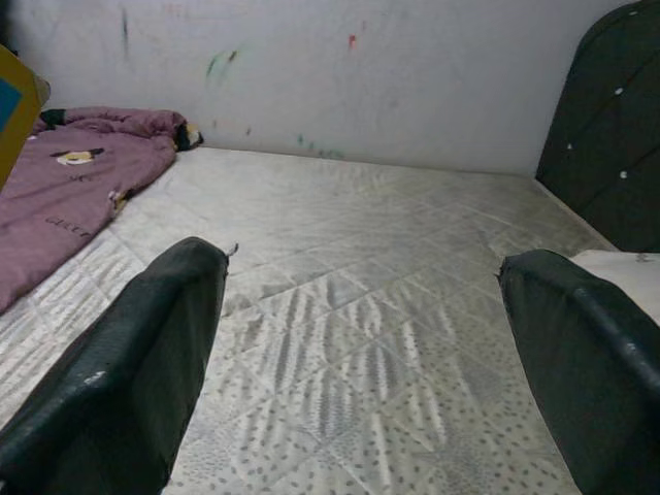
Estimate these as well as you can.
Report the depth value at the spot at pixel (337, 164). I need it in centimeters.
Depth: 140.5 centimeters.
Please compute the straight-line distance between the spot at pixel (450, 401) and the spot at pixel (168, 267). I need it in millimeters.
Looks like 577 millimeters.
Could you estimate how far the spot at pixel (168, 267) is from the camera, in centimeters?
Somewhere near 7.8 centimeters.
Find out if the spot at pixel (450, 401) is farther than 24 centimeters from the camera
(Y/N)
Y.
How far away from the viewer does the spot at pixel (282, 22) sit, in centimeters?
About 129.2 centimeters from the camera.
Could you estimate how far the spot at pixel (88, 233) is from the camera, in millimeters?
Roughly 863 millimeters.
